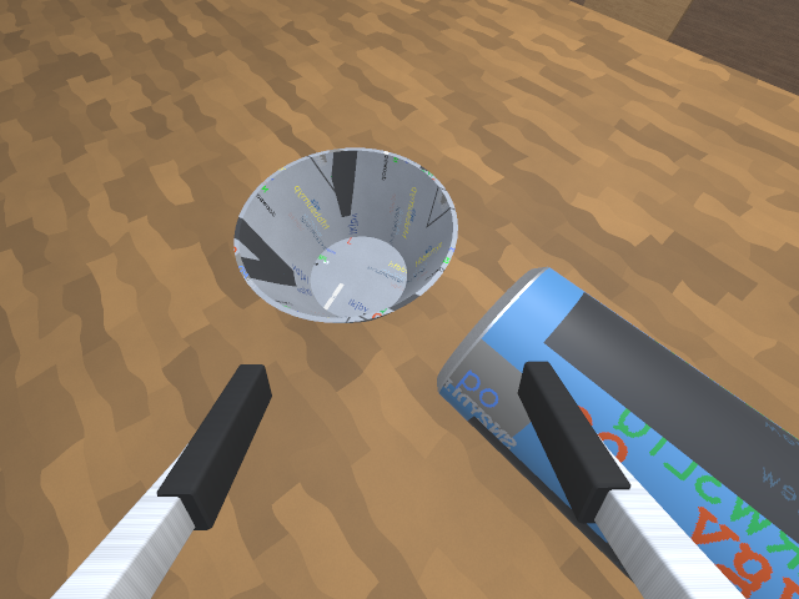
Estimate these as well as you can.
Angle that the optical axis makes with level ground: 62°
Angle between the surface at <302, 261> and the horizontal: 66°
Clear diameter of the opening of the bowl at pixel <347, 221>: 10.5 cm
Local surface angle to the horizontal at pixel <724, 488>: 13°
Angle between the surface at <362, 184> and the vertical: 24°
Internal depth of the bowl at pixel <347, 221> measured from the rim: 5.0 cm
